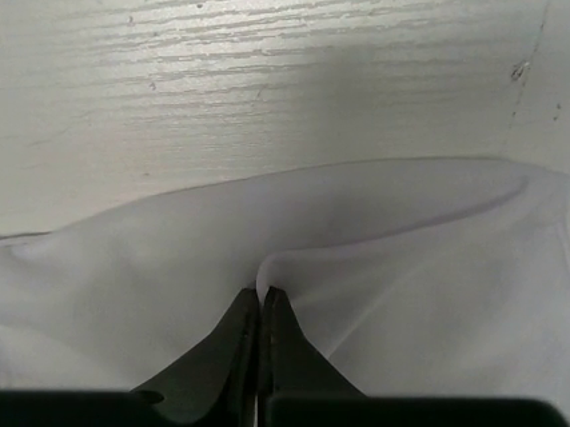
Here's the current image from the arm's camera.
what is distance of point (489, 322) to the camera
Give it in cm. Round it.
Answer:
about 15 cm
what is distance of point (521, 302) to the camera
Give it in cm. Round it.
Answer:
about 15 cm
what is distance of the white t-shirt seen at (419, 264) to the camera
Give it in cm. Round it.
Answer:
about 15 cm
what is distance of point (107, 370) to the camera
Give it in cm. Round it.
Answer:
about 16 cm
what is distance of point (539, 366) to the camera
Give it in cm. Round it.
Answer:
about 15 cm
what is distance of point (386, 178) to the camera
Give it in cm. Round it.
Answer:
about 15 cm
